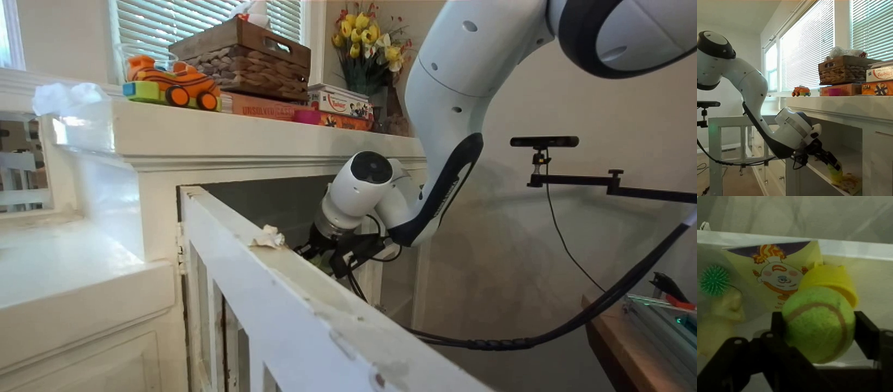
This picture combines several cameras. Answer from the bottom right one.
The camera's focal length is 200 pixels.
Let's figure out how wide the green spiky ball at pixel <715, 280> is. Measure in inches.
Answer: 1.4
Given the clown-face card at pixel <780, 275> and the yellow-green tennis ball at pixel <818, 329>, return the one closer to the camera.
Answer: yellow-green tennis ball
